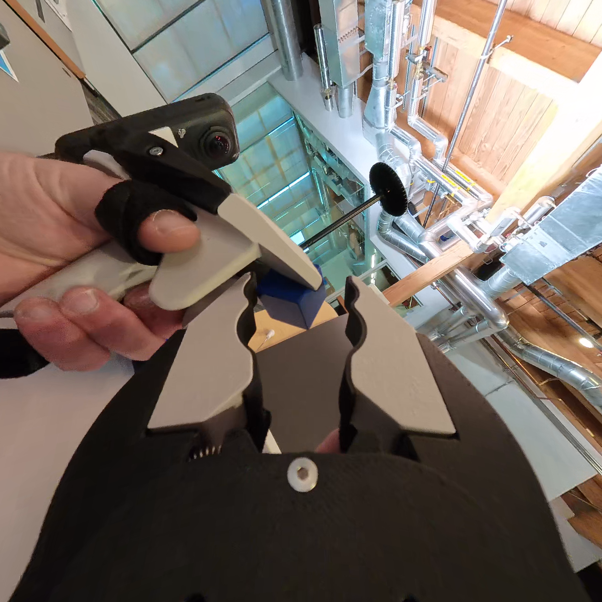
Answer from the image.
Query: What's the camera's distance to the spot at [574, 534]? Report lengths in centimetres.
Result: About 479.2 cm
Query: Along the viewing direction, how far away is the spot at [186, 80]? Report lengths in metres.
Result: About 4.018 m
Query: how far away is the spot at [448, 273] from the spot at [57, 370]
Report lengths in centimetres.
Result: About 321.7 cm
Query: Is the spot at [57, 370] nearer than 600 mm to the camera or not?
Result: Yes
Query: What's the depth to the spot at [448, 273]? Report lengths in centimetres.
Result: About 283.2 cm
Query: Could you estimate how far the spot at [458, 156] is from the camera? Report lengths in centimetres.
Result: About 303.4 cm
